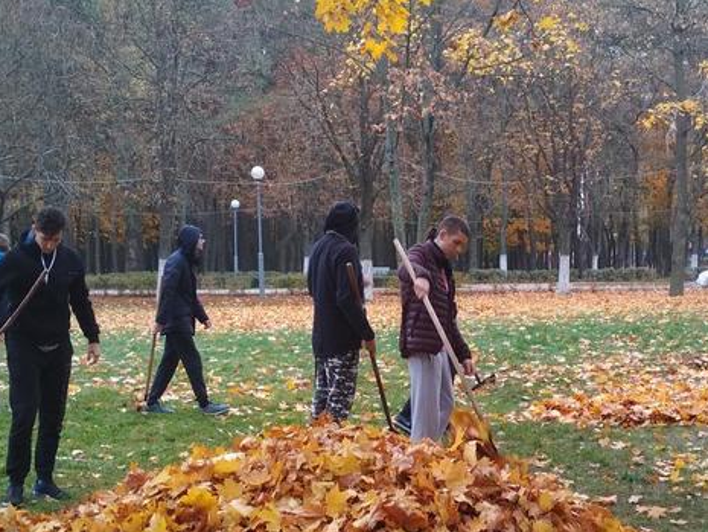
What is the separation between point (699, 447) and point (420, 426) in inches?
94.0

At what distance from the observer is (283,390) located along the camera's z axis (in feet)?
36.7

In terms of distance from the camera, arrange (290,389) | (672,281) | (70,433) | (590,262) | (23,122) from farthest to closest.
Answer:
(590,262)
(23,122)
(672,281)
(290,389)
(70,433)

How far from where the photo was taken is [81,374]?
12.6 meters

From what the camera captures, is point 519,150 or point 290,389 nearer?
point 290,389

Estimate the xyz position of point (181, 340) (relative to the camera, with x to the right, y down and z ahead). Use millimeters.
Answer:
(-1610, 705, 9800)

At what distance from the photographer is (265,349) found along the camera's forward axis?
15378mm

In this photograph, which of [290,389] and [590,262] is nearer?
[290,389]

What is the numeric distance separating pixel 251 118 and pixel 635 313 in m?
25.1

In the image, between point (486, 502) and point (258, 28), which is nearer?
point (486, 502)

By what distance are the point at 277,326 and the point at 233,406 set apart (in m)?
9.90

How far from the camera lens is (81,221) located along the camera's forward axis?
45680mm

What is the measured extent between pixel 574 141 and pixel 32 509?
33.1 metres

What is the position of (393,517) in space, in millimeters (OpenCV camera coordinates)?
(154, 980, 3988)

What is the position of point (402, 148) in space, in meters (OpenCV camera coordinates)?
(1.93, -4.57, 40.78)

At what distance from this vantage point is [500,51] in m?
25.2

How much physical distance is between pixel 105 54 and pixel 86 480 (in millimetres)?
32169

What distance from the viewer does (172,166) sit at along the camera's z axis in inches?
1349

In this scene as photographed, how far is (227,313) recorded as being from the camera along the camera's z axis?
2511 cm

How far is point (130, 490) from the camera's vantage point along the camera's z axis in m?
5.31

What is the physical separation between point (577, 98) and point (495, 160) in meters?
4.89

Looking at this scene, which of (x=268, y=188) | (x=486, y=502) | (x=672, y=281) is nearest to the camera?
(x=486, y=502)

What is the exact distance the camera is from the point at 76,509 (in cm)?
580
